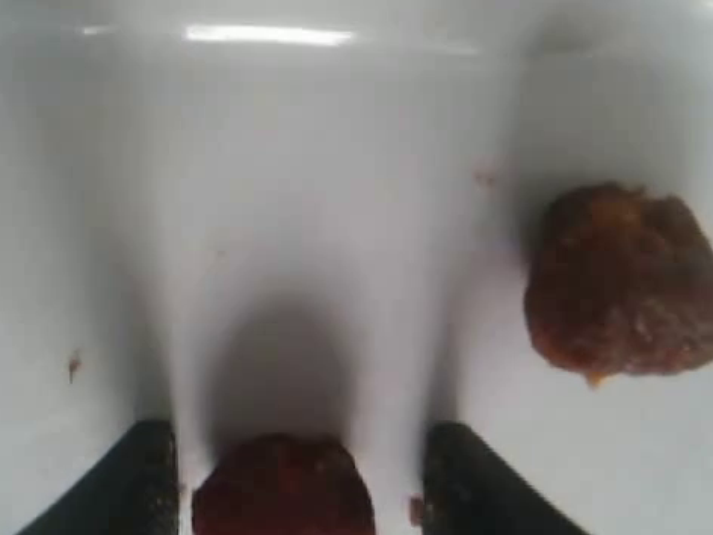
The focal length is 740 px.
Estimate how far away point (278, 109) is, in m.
0.113
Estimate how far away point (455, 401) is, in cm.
12.9
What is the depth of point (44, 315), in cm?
11.9
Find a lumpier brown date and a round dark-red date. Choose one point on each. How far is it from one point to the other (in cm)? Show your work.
Lumpier brown date: pixel (635, 281), depth ≈ 9.6 cm
Round dark-red date: pixel (283, 523), depth ≈ 10.2 cm
Gap across the image ≈ 5.6 cm
Depth gap = 10.2 - 9.6 = 0.6 cm
Distance = √(gap across the image² + depth gap²) = √(5.6² + 0.6²) = 5.6 cm
